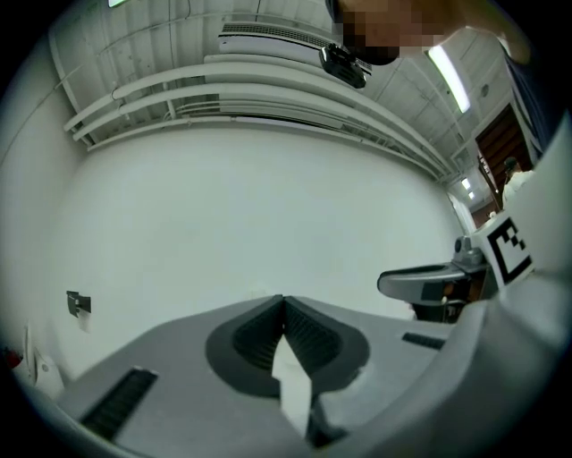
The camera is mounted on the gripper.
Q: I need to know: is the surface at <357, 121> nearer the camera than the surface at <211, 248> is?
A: no
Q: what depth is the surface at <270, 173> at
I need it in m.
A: about 0.856 metres
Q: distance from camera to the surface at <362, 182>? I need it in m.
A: about 1.047 metres
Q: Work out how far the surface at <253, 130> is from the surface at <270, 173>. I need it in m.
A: about 0.530 metres
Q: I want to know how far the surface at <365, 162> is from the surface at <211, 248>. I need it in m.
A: about 1.523 metres
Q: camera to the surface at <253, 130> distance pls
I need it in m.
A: about 0.992 metres
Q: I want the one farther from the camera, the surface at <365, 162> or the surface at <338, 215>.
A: the surface at <365, 162>
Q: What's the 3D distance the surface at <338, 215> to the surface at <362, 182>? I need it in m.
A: about 0.483 metres
